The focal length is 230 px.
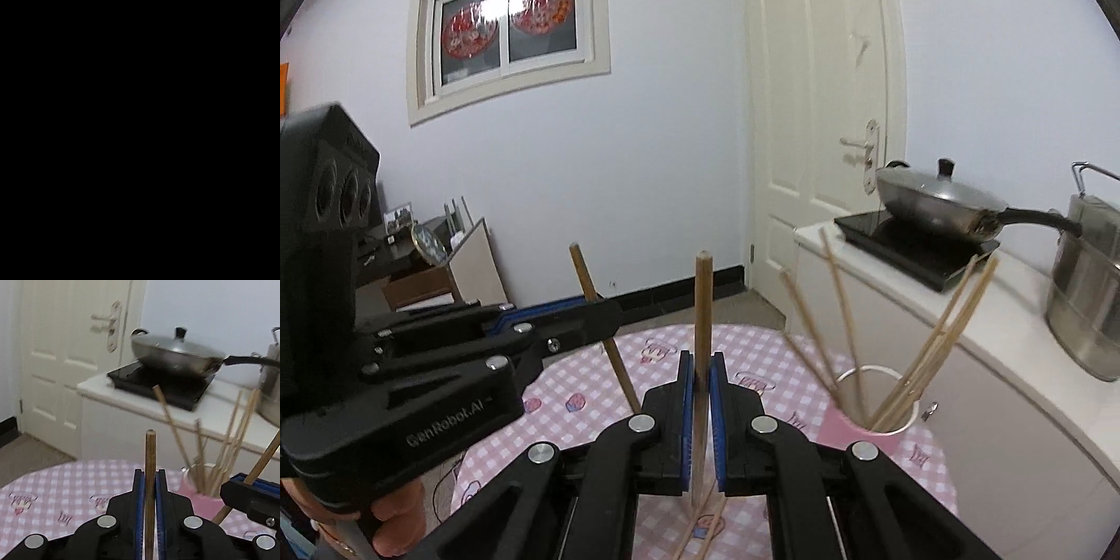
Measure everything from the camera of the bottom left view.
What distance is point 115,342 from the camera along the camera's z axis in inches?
43.16

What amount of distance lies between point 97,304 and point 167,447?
843 mm

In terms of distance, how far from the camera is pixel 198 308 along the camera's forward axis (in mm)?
882

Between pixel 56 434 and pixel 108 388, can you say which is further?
pixel 56 434

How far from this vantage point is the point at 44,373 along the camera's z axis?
1.399m

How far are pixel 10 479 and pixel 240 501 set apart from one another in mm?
1471

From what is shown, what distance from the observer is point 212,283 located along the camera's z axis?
81.3cm

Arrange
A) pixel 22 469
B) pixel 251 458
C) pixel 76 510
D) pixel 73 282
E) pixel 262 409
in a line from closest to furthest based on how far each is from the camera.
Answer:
pixel 76 510
pixel 251 458
pixel 262 409
pixel 73 282
pixel 22 469

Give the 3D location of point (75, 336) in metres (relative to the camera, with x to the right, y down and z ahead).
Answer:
(-0.355, -0.456, 1.190)

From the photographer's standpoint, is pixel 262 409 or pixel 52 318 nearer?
pixel 262 409

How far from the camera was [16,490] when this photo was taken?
1.232 feet

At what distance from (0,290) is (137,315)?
0.997 meters

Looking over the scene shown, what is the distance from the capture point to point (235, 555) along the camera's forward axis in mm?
65

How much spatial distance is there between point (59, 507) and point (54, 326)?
1.163 meters

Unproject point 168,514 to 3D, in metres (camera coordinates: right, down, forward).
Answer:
(0.011, 0.037, 0.085)

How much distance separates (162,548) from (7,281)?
5.638ft

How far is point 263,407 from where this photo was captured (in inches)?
25.55

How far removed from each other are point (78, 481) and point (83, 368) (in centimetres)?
93.1

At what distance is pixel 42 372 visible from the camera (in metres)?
1.399

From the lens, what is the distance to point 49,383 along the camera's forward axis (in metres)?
1.410

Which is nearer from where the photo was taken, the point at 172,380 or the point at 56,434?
the point at 172,380

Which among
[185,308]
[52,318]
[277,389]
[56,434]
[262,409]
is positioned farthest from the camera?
[56,434]

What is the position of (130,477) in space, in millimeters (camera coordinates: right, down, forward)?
(-19, 114, 461)
